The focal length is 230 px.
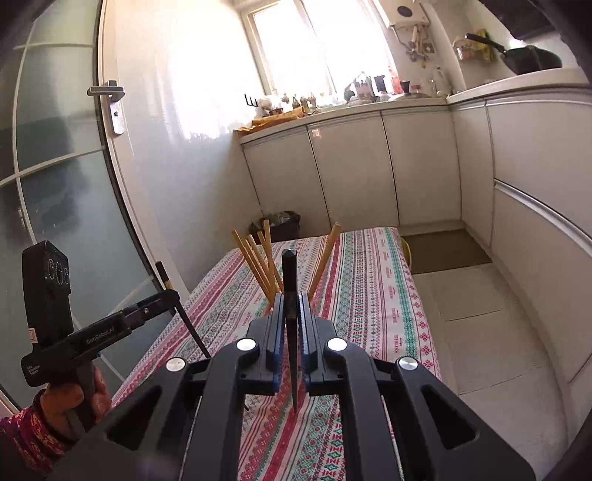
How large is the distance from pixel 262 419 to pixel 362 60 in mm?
2077

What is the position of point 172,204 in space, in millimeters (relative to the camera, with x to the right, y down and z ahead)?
(-420, -142, 718)

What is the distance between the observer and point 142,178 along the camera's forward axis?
581 mm

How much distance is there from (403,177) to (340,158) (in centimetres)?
35.8

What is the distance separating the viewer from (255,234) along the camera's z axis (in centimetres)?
120.3

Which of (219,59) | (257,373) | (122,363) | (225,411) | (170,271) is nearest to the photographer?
(225,411)

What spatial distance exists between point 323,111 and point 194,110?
0.987 meters

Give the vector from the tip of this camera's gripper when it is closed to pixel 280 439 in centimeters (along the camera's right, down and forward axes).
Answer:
(-1.6, 22.0, 9.0)

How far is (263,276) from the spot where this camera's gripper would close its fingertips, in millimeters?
247

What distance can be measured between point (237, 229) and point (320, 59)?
5.051 feet

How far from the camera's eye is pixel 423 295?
790mm

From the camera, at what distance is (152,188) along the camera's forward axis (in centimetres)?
62.7

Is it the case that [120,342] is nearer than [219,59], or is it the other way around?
[120,342]

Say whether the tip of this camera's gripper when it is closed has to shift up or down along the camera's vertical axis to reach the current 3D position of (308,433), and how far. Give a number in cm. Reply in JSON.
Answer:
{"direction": "down", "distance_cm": 20.9}

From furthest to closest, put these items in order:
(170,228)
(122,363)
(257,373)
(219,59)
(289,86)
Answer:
(289,86)
(219,59)
(170,228)
(122,363)
(257,373)

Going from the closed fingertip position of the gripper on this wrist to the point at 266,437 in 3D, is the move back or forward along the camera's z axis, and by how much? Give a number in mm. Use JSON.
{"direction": "forward", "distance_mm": 95}

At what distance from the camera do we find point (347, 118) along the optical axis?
1.016 metres

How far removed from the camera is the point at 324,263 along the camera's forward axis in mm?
309

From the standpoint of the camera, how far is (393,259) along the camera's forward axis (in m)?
0.535

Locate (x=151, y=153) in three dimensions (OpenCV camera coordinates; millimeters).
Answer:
(-472, -308, 617)

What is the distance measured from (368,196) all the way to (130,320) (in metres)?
1.218

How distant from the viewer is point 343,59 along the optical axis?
133.1cm

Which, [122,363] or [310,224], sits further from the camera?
[310,224]

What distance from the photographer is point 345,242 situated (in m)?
0.689

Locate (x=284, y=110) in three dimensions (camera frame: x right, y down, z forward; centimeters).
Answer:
(-5.9, -107.4, 159.6)

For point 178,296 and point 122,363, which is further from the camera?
point 122,363

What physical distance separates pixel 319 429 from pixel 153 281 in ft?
1.699
